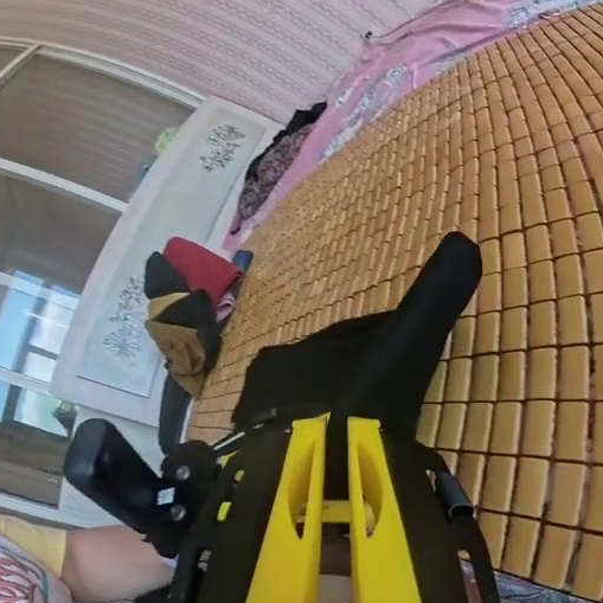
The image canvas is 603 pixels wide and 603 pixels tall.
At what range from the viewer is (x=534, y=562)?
11.5cm

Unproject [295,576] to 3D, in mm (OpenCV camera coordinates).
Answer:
(-2, 54, 51)

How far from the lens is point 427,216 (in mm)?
379

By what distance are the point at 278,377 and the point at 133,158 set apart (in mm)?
1876

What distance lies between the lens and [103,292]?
50.81 inches

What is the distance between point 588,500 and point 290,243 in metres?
0.719

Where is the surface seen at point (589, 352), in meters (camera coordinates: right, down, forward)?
(0.174, 0.016, 0.156)

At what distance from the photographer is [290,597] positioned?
0.046 m

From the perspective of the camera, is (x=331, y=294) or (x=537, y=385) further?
(x=331, y=294)

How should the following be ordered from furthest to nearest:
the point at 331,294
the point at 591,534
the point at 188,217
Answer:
the point at 188,217 > the point at 331,294 > the point at 591,534

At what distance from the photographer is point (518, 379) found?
0.189 m

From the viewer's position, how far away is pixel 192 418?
0.886 metres

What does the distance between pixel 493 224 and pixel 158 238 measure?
4.721ft

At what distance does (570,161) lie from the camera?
0.236m

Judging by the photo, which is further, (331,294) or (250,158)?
(250,158)

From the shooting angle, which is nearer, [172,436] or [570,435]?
[570,435]

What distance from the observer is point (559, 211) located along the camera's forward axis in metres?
0.224

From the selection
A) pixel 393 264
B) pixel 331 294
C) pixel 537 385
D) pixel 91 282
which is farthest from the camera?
pixel 91 282

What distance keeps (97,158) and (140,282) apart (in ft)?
3.239

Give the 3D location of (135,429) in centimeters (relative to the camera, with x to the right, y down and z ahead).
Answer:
(-73.3, 49.8, 127.0)

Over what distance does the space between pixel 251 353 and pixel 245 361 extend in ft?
0.080

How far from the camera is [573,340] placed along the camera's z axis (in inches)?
6.63

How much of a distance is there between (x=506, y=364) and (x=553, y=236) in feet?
0.372
